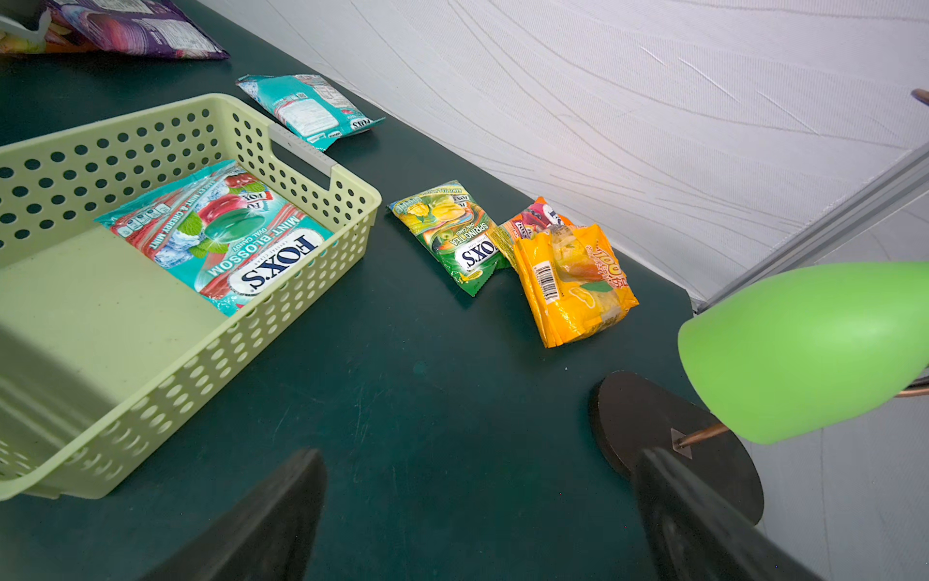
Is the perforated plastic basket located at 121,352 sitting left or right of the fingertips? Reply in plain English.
Left for the perforated plastic basket located at 121,352.
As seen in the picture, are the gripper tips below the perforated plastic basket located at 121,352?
Yes.
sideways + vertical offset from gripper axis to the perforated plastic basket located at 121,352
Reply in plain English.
Move 27.4 cm left and 6.8 cm down.
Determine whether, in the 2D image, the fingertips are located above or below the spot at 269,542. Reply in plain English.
In the 2D image, the fingertips are above the spot at 269,542.
